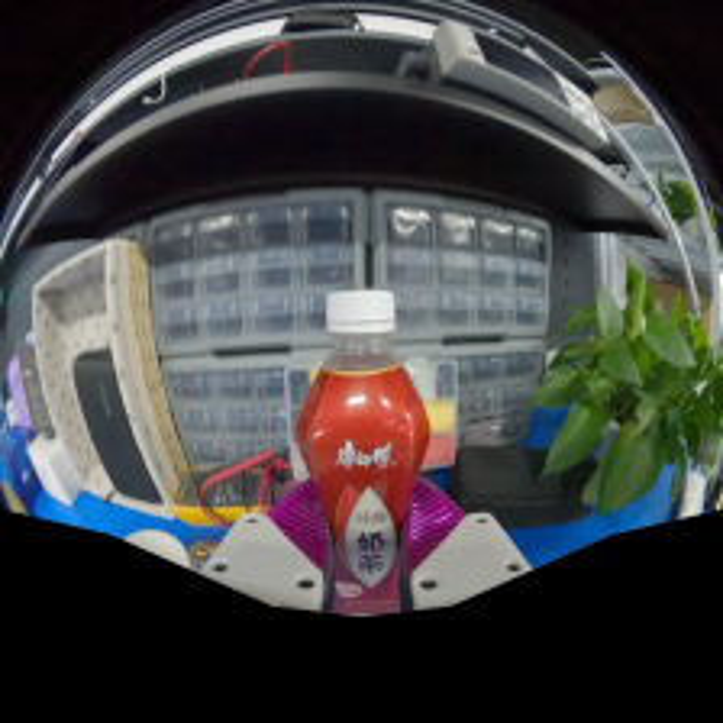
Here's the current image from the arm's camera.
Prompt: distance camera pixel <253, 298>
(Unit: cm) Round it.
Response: 30

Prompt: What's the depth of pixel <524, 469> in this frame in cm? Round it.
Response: 28

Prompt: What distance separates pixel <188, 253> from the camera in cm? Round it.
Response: 27

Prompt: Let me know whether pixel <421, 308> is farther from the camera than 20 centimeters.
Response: Yes.

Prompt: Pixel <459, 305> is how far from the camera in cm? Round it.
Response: 34

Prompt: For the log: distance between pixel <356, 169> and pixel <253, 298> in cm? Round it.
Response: 24

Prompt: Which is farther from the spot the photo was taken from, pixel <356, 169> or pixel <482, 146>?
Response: pixel <356, 169>

